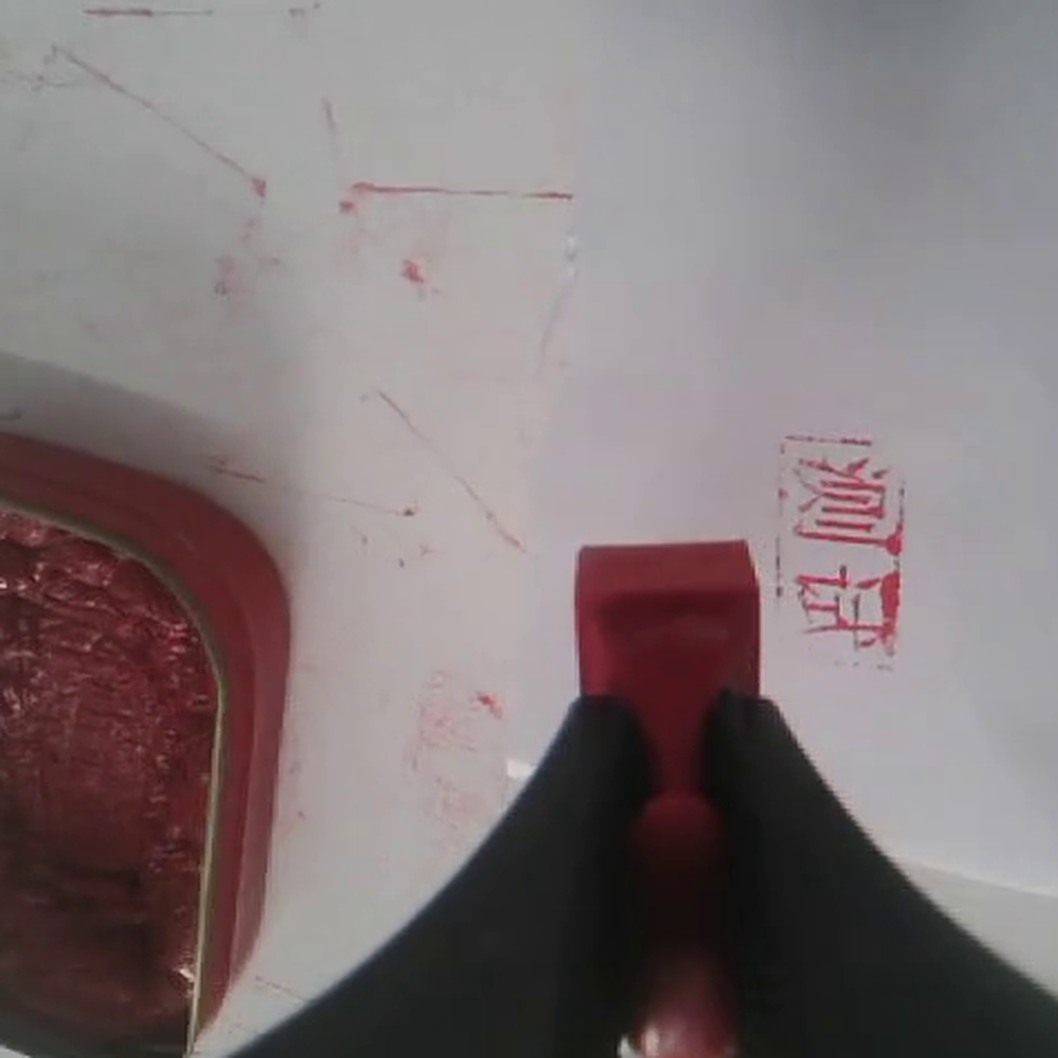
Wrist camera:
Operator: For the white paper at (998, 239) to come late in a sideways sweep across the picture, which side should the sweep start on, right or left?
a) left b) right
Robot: a)
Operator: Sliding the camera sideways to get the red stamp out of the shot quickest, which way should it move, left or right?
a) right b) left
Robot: b)
